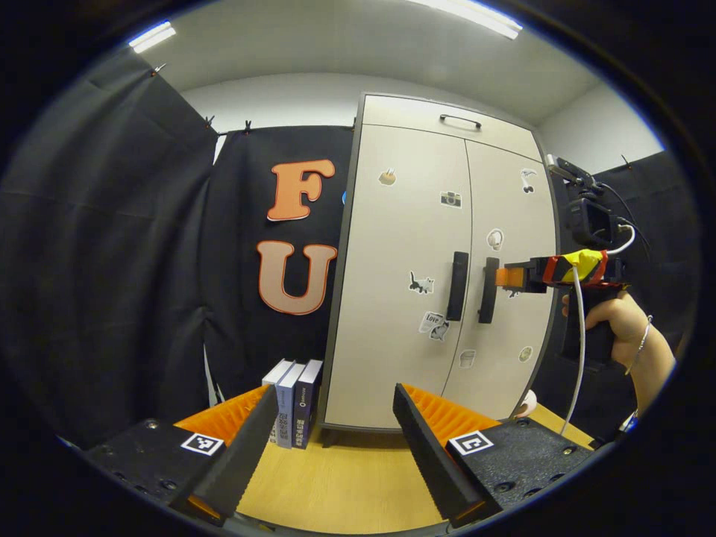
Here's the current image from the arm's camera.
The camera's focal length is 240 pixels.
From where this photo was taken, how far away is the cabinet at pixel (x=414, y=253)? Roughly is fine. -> around 0.47 meters
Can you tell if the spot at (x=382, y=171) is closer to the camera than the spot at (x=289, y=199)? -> yes
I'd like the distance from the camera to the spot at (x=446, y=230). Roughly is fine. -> around 0.47 meters
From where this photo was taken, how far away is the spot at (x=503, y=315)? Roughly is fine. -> around 0.45 meters
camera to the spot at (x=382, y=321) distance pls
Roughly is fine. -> around 0.47 meters
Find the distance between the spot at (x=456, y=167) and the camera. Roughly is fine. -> around 0.48 meters
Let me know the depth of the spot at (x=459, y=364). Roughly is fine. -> around 0.46 meters
